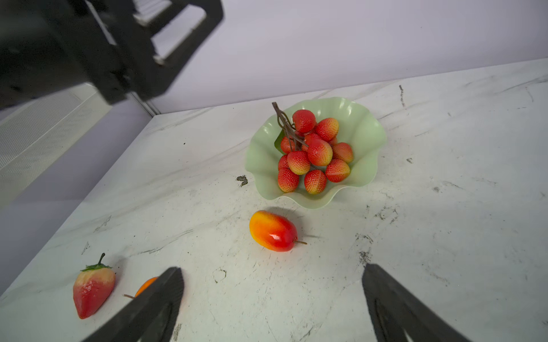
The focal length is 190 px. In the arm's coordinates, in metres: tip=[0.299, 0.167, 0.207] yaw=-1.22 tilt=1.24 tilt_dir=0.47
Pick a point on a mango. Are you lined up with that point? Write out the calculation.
Mango: at (273, 231)
Going straight down, the gripper lands at: (324, 322)
Offset right in the image: about -0.046 m
Offset up in the image: about 0.092 m
Image right, in the arm's axes = (cos(yaw), sin(yaw)) = (cos(-1.22), sin(-1.22)) = (0.344, -0.939)
Image up, in the arm's axes = (-sin(yaw), cos(yaw)) = (0.939, 0.344)
Move = offset right * image right + offset up * image up = -0.046 * (0.344, -0.939) + 0.092 * (0.939, 0.344) = (0.071, 0.075) m
Target = tip + move = (0.299, 0.167) + (0.071, 0.075) = (0.370, 0.242) m
Length of the move = sqrt(0.071^2 + 0.075^2) = 0.103 m
Lined up (within 0.02 m)? 0.103 >= 0.02, so no
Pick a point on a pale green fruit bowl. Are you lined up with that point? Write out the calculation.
Pale green fruit bowl: at (367, 133)
Going straight down, the gripper lands at: (324, 322)
Offset right in the image: about 0.120 m
Offset up in the image: about 0.216 m
Image right, in the arm's axes = (cos(yaw), sin(yaw)) = (cos(-1.22), sin(-1.22)) = (0.344, -0.939)
Image up, in the arm's axes = (-sin(yaw), cos(yaw)) = (0.939, 0.344)
Move = offset right * image right + offset up * image up = 0.120 * (0.344, -0.939) + 0.216 * (0.939, 0.344) = (0.244, -0.038) m
Target = tip + move = (0.299, 0.167) + (0.244, -0.038) = (0.543, 0.129) m
Length of the move = sqrt(0.244^2 + (-0.038)^2) = 0.247 m
Lined up (within 0.02 m)? 0.247 >= 0.02, so no
